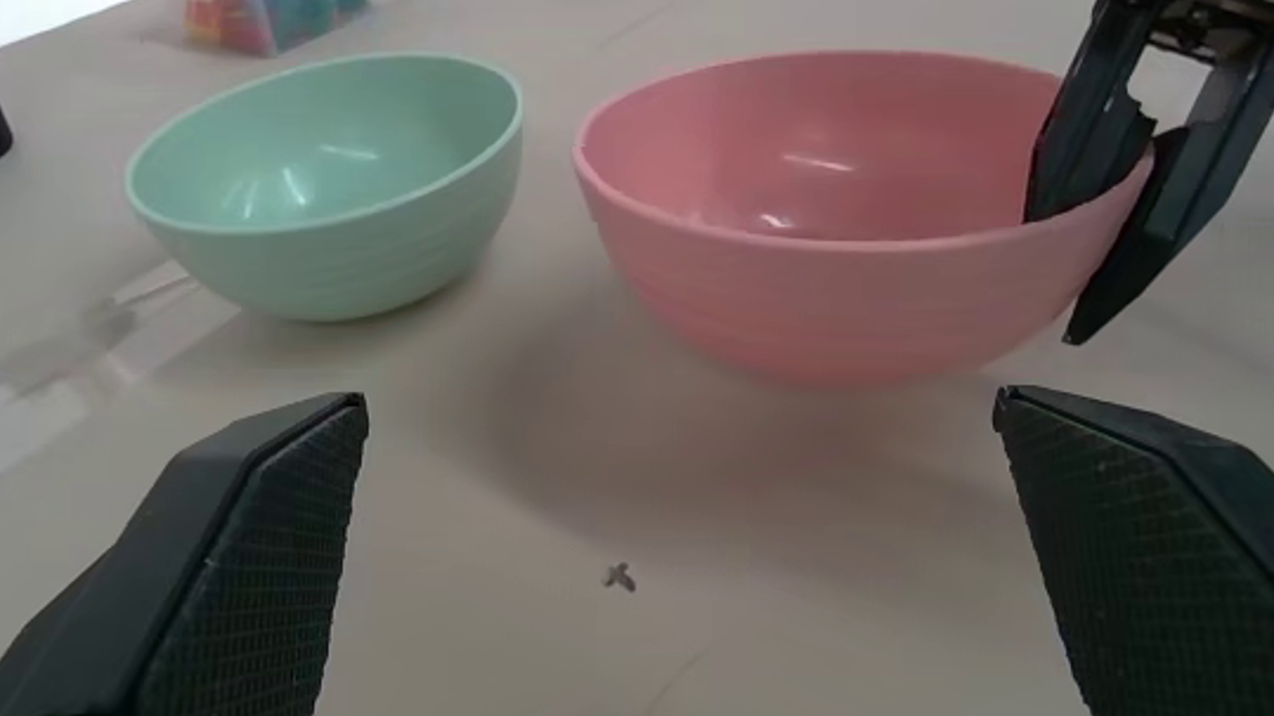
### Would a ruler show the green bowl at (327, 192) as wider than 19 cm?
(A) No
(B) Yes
A

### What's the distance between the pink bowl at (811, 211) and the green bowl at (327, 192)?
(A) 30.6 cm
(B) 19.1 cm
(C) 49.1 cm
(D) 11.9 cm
B

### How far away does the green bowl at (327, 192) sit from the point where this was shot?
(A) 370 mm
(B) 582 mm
A

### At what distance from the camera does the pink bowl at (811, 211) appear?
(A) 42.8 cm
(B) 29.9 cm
B

